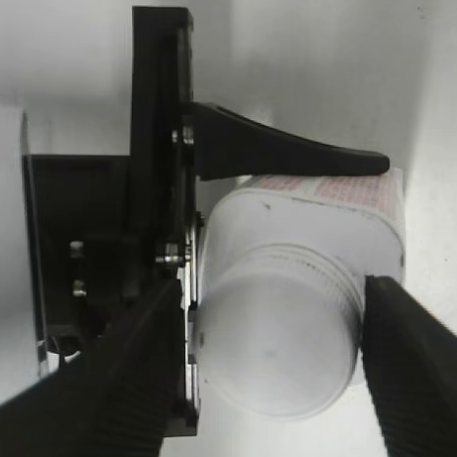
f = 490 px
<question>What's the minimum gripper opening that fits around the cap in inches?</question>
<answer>1.5</answer>
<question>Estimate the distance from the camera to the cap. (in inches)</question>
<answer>4.4</answer>
